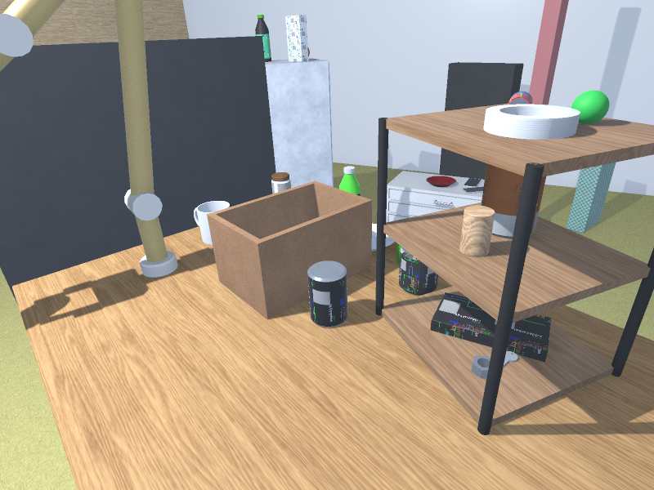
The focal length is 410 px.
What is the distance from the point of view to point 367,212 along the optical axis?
917 millimetres

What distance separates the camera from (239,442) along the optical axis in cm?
57.3

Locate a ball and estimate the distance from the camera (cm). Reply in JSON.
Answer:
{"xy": [591, 106], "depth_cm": 52.8}

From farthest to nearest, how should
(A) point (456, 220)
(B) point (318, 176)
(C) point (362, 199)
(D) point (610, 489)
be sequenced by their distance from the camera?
(B) point (318, 176), (C) point (362, 199), (A) point (456, 220), (D) point (610, 489)

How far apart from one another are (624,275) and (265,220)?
2.273 ft

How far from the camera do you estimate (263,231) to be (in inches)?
38.43

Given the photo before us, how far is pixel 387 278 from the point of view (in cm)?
94.0

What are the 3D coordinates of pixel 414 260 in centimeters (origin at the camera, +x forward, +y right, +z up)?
(83.5, 17.8, -3.2)

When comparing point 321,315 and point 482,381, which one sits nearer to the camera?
point 482,381

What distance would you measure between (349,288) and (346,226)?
0.138 metres

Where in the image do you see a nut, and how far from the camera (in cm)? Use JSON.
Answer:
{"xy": [478, 365], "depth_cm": 64.2}

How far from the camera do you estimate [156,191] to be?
124.4 centimetres

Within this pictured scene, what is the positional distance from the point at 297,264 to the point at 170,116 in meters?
0.686

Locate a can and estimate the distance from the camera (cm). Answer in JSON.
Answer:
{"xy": [328, 293], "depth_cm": 74.9}

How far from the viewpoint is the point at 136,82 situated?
2.707 feet

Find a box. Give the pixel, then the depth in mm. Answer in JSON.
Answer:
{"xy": [482, 327], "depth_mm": 712}

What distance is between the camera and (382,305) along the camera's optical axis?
2.644 feet

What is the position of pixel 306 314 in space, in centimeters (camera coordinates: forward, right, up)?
(83.1, -4.0, -14.0)

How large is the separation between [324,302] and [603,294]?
1.939 metres

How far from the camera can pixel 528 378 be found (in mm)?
636

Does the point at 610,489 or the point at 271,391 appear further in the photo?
the point at 271,391
